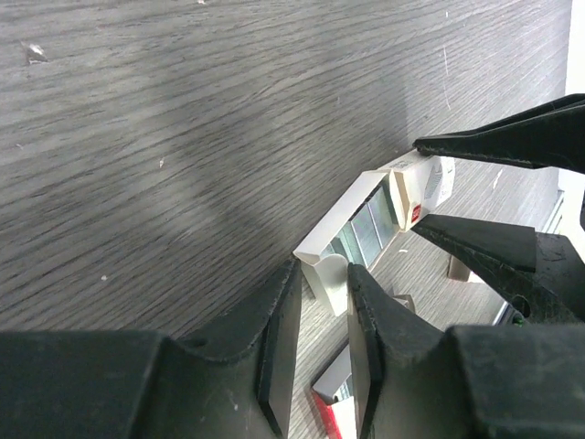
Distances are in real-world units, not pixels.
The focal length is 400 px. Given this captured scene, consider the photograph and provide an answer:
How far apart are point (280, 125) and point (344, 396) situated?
11.6 centimetres

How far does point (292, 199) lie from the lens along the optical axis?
0.15 meters

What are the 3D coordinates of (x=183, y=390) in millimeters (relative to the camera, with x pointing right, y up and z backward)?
(-11, -17, -40)

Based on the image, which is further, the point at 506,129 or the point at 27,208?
the point at 506,129

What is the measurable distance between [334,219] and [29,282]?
100 mm

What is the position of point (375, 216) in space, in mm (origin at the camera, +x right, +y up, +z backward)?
(36, 1, -166)

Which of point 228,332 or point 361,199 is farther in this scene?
point 361,199

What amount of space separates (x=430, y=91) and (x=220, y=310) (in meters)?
0.17

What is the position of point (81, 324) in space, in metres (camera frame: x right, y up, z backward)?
(-0.051, -0.026, -0.101)

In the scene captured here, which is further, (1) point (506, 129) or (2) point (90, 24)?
(1) point (506, 129)

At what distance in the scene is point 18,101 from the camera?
0.282 feet

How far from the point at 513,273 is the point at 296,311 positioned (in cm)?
8.8

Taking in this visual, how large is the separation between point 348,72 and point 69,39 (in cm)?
10.2

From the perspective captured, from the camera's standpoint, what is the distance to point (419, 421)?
0.04 m

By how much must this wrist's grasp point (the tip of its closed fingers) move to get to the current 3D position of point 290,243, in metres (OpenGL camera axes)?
(-0.012, 0.010, -0.002)

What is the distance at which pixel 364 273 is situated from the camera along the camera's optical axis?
0.409ft

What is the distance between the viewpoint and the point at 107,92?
3.83 inches

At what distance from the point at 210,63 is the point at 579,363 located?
0.11 m

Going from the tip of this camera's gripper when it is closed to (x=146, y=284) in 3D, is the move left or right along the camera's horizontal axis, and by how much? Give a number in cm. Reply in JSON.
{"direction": "left", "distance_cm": 5.1}

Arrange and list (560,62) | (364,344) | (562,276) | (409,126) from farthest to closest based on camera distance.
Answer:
(560,62)
(409,126)
(562,276)
(364,344)

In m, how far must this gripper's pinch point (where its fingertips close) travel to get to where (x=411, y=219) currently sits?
0.06

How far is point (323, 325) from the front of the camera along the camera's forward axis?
6.80 inches

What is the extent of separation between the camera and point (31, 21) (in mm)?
85

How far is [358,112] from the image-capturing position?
170 mm

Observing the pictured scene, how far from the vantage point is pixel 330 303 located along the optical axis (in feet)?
0.50

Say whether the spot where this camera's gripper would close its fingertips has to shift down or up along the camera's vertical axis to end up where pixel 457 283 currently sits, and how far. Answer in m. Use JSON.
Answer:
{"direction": "down", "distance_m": 0.029}

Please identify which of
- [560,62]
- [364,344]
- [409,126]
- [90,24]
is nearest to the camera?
[364,344]
